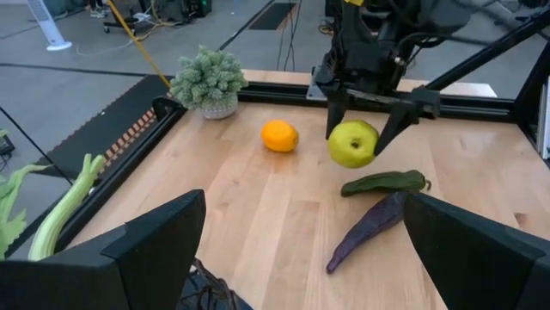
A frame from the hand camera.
1. How far should I advance the hand so its fingertips are level with the purple eggplant near x=365, y=227?
About 22.7 cm
2. How far do you have to raise or lower the gripper, in its own frame, to point straight at the purple eggplant near x=365, y=227?
16.3 cm down
3. Lateral offset direction of the green apple near x=352, y=143 relative to the TCP: left or right?
Right
4. left or right for the green cucumber near x=384, y=182
Right
5. In the approach direction, what's the distance between the fingertips and the orange near x=279, y=136?
About 40.2 cm
6. How much more must the gripper move forward for its fingers to be level with the green apple near x=352, y=143?
About 28.5 cm
